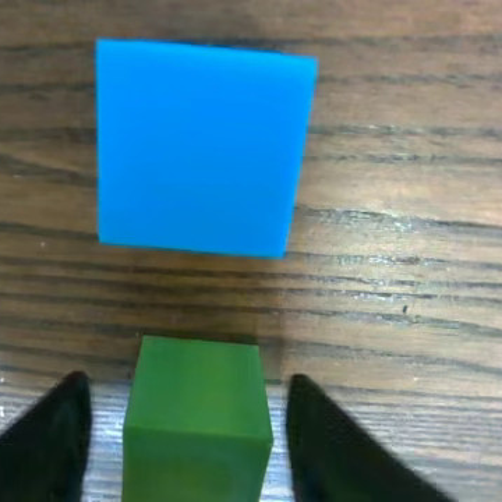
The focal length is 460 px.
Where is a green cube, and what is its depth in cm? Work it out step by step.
Pixel: (198, 420)
Edges: (125, 418), (270, 422)
Size in the image = sqrt((270 - 125)^2 + (422 - 418)^2) = 145 px
Actual size ≈ 2.6 cm
Distance from the camera = focal length * actual size / size in the image = 460 * 2.6 / 145 = 8.2 cm
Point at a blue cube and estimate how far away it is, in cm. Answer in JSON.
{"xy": [205, 145], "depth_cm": 5.9}
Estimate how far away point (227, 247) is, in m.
0.064
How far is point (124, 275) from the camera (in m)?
0.096
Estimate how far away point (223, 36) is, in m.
0.077
